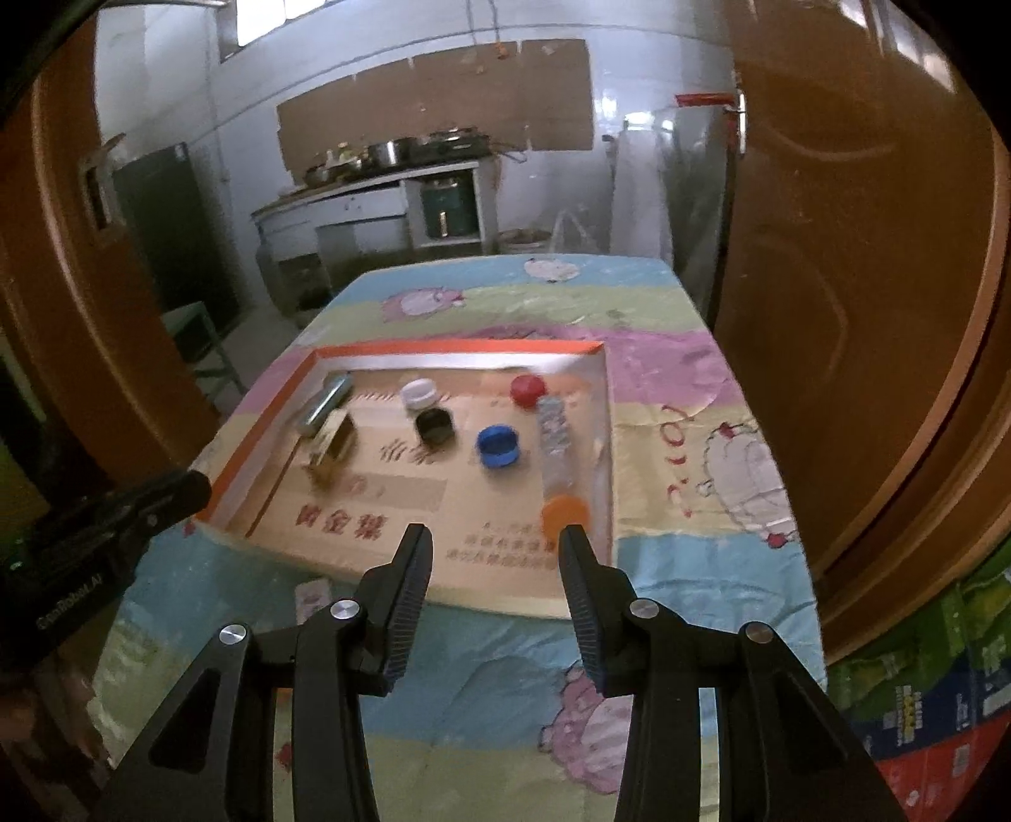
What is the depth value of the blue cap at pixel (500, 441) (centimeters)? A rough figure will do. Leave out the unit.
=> 28
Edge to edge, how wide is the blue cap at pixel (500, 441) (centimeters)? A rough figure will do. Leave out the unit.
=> 3
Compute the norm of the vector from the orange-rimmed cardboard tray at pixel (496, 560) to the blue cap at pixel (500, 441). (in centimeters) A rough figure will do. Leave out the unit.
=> 9
